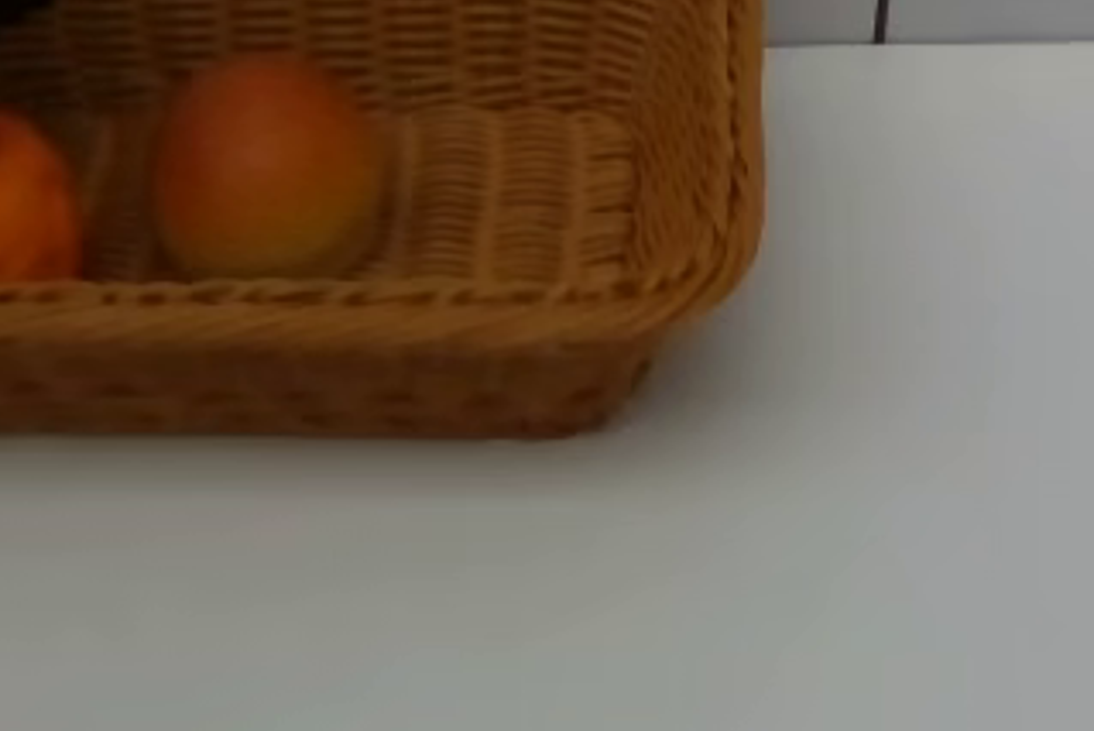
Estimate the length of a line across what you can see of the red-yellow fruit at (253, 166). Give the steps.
Actual span: about 6.4 cm
Edge pixels: (156, 166), (385, 166)
Apparent span = 385 - 156 = 229 px
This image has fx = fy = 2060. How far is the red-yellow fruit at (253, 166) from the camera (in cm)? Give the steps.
Depth = focal length * actual span / apparent span = 2060 * 6.4 / 229 = 57.6 cm
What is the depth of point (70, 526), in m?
0.547
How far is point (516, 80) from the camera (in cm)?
63.5
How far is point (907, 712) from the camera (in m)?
0.477
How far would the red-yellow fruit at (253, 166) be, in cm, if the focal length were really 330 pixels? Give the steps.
Depth = focal length * actual span / apparent span = 330 * 6.4 / 229 = 9.2 cm
